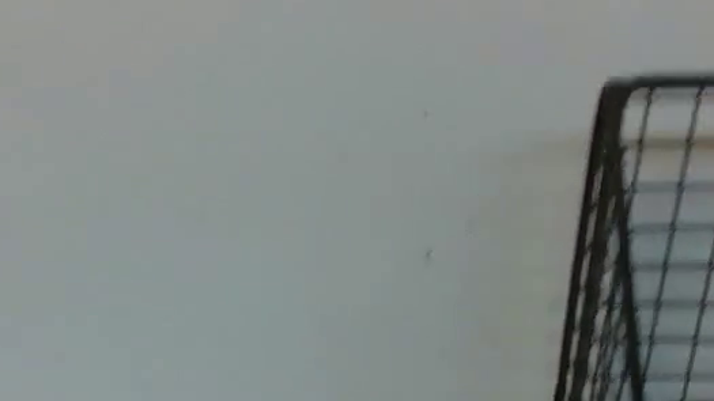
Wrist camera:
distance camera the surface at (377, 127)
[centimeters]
Roughly 38.9 centimeters.
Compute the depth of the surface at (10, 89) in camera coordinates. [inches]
Roughly 14.9 inches.
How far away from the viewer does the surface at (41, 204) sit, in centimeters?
Roughly 39.7 centimeters.
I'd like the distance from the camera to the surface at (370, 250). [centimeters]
Roughly 40.9 centimeters.
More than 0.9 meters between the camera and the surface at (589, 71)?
No.
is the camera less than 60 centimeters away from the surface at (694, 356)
Yes.
